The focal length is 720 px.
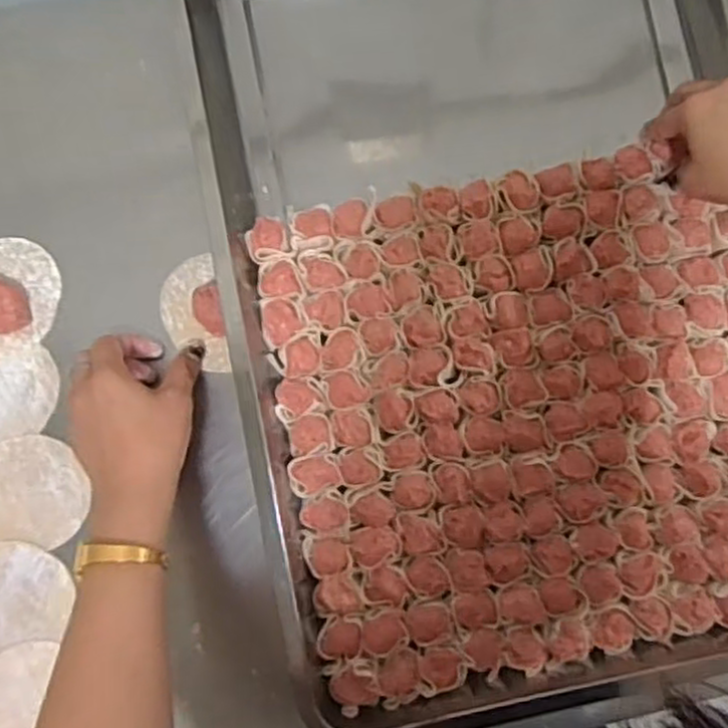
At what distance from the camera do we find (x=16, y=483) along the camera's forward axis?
54.4cm

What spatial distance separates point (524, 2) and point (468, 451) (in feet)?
1.780

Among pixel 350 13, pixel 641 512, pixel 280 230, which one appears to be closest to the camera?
pixel 641 512

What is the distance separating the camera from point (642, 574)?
1.519 feet

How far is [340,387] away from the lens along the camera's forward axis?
0.501 meters

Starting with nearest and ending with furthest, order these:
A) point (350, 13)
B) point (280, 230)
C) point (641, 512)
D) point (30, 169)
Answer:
point (641, 512)
point (280, 230)
point (30, 169)
point (350, 13)

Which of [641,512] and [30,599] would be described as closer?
[641,512]

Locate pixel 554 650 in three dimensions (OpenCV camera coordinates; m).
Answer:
(0.130, 0.193, 0.465)

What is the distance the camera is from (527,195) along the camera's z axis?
501 millimetres

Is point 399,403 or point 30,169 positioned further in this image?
point 30,169

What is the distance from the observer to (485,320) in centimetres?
49.6

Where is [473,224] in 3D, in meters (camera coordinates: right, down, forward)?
(0.080, -0.098, 0.503)

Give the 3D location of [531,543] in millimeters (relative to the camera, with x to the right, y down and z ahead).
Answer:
(118, 124, 480)

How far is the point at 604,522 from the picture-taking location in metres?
0.475

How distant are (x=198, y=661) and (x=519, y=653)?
0.733 ft

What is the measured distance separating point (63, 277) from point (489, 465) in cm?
33.7

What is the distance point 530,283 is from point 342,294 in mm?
132

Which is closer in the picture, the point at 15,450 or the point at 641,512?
the point at 641,512

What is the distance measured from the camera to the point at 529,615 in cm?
47.0

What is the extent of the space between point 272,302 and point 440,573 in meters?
0.217

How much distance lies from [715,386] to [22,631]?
510mm

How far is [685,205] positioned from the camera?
1.601ft

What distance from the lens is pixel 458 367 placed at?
1.636 ft
